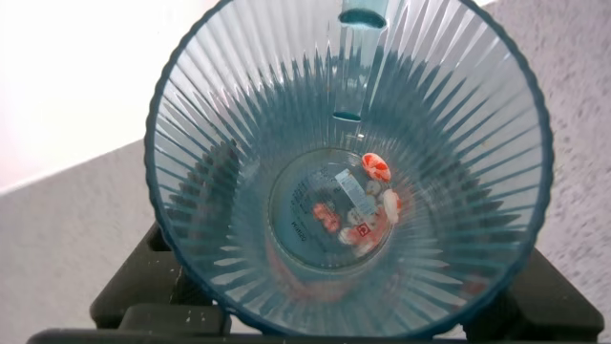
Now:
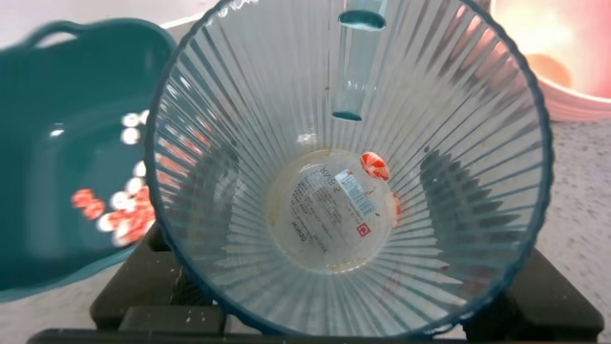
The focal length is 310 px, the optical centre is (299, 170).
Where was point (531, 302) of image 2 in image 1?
on the gripper
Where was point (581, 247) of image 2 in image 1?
out of view
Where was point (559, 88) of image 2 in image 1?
out of view
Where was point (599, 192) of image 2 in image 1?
out of view
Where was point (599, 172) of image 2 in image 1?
out of view
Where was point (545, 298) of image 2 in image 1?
on the gripper
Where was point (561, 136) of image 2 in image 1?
out of view
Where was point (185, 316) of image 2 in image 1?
on the gripper
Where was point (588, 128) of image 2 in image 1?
out of view
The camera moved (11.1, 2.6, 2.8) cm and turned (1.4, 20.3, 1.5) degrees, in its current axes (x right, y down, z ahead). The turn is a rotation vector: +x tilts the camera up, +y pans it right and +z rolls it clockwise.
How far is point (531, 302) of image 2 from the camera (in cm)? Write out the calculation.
In image 1: it moves with the camera, so can't triangulate
Depth by eye: about 6.6 cm
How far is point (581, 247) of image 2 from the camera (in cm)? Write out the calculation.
In image 1: out of view, so can't triangulate
Depth by eye: about 23.6 cm
